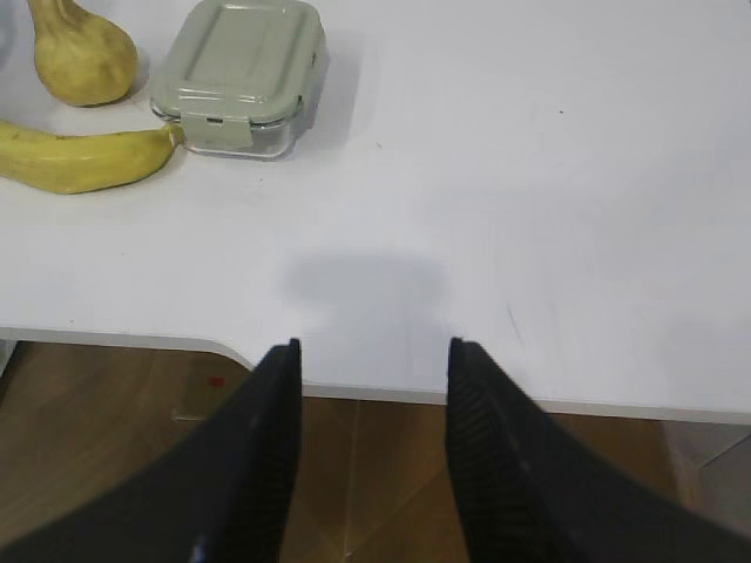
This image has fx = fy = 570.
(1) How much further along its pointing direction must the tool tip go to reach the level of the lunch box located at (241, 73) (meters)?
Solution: Around 0.290 m.
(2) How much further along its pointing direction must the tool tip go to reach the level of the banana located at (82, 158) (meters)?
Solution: Around 0.274 m.
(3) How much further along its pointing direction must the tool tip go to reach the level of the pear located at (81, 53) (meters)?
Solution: Around 0.338 m.
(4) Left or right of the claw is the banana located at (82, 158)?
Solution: Left.
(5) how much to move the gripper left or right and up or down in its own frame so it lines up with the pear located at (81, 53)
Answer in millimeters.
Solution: Left: 198 mm and up: 37 mm.
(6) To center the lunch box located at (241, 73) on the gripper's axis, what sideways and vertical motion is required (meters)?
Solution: Left: 0.079 m and up: 0.029 m.
